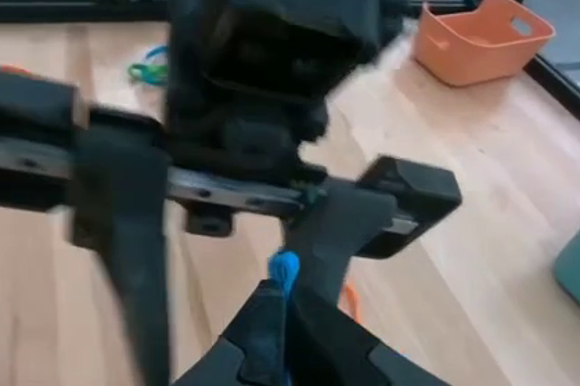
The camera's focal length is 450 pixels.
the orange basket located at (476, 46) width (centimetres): 16.6
